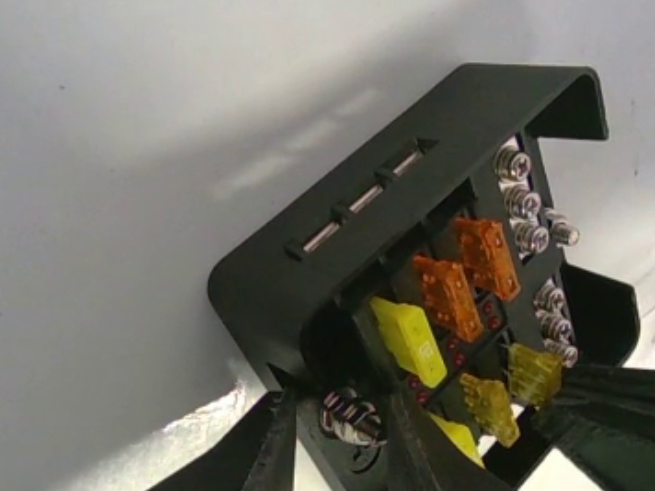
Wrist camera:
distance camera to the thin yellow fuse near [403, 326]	14 cm
